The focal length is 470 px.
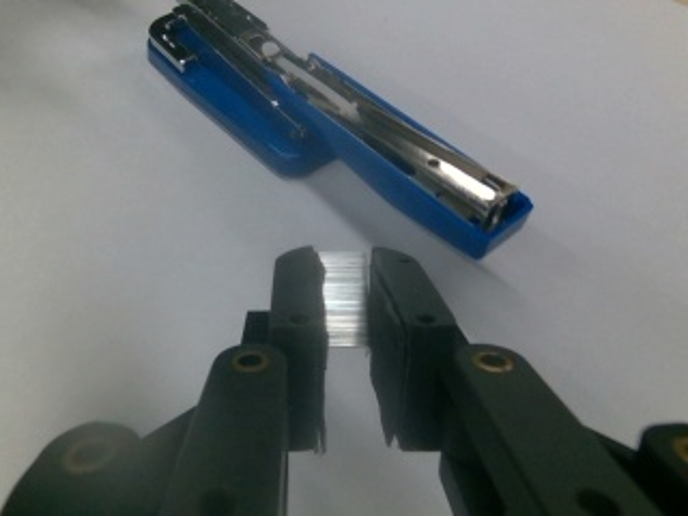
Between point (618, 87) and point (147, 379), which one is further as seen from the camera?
point (618, 87)

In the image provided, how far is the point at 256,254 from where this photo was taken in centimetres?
17.7

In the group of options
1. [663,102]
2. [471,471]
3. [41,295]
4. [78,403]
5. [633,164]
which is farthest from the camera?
[663,102]

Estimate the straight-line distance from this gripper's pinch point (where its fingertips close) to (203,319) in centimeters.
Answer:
6.9

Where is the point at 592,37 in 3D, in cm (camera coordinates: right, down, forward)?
(13.5, -12.1, 26.8)

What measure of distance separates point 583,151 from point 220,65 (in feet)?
0.556

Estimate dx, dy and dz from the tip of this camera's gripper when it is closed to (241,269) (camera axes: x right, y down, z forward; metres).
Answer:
(-0.037, -0.002, 0.060)

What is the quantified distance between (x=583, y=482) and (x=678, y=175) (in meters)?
0.205

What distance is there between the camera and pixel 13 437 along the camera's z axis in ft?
0.439

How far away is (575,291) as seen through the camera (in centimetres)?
17.4

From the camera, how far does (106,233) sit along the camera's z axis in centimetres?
17.9

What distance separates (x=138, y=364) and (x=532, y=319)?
0.439 ft

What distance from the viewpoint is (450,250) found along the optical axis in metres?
0.182

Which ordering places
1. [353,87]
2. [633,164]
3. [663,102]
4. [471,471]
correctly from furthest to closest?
[663,102]
[633,164]
[353,87]
[471,471]

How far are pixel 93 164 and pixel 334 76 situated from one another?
0.114 meters

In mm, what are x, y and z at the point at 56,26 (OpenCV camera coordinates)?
(-173, -139, 264)

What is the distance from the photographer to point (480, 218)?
144 millimetres

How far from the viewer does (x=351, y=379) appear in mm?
151

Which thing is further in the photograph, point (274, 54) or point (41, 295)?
point (274, 54)

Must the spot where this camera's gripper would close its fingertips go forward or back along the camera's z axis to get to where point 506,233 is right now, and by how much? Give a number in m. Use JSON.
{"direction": "forward", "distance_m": 0.036}

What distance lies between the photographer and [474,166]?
0.502ft

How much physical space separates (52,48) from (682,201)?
1.055 ft

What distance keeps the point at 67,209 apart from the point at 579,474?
0.199m

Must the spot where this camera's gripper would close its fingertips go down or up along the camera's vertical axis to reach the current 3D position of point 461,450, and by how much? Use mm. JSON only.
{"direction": "down", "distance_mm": 21}

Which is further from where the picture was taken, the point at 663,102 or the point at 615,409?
the point at 663,102

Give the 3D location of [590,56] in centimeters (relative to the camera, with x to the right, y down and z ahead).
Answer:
(12.9, -10.6, 25.8)

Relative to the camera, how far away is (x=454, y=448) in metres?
0.072
